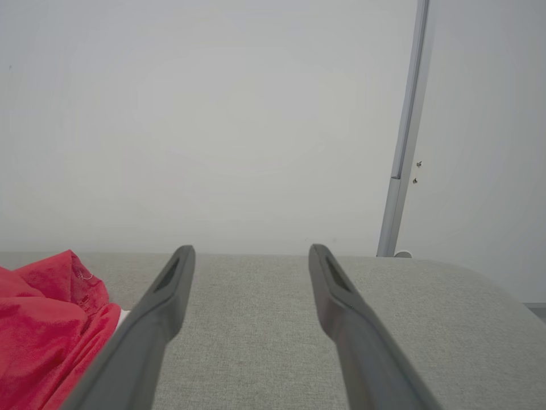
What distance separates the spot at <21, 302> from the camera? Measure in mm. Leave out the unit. 215
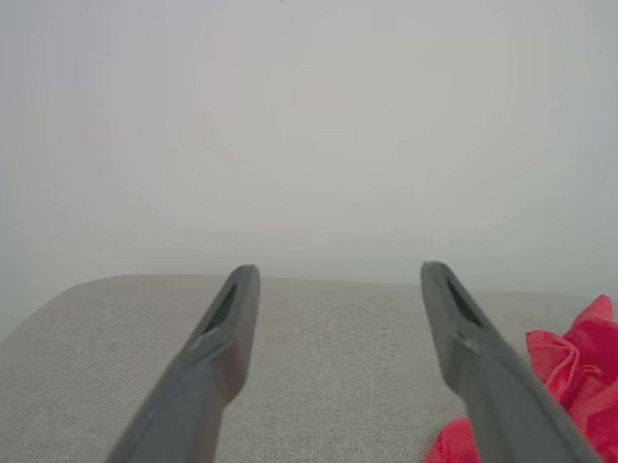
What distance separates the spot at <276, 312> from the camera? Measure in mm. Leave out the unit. 452
